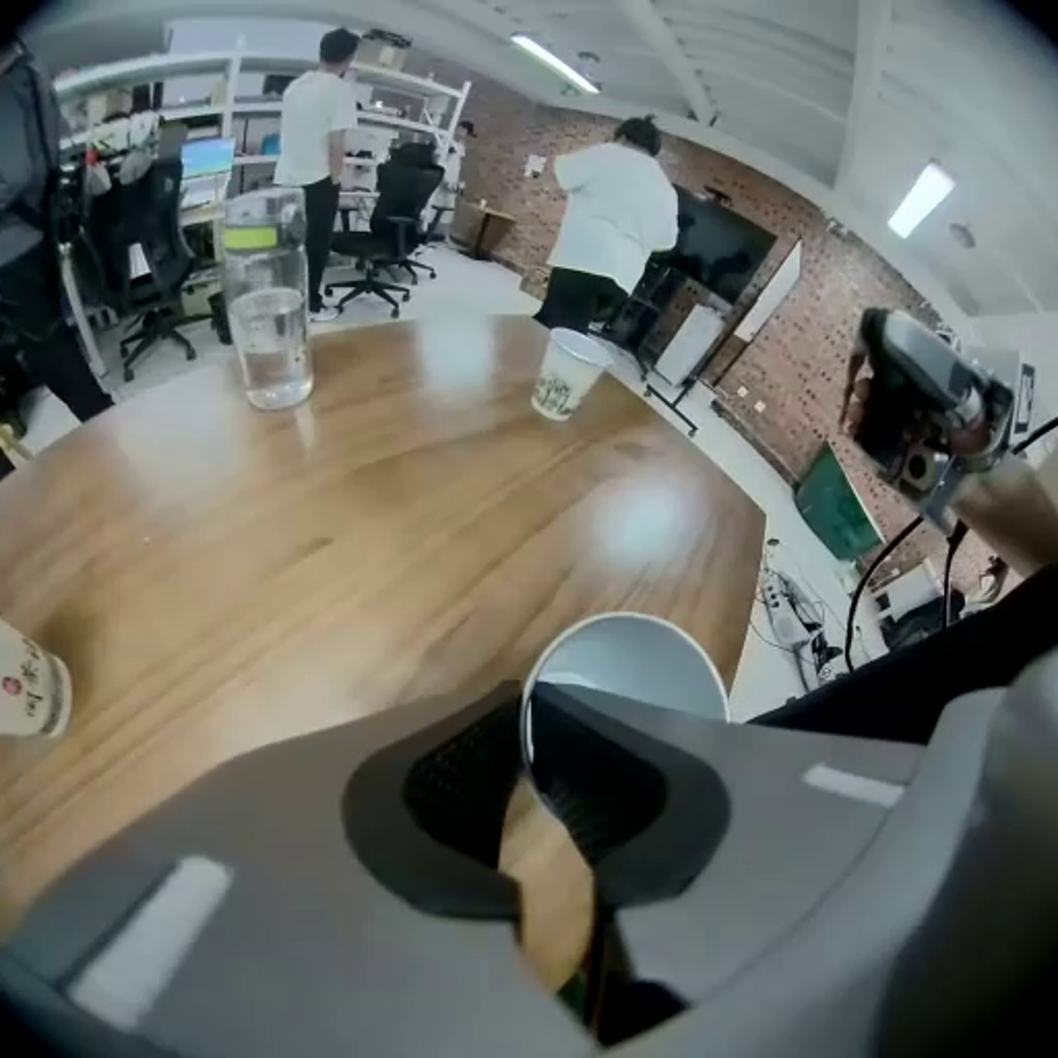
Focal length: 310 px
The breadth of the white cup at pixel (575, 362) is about 61 millimeters.
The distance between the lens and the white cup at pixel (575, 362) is 298 millimeters.
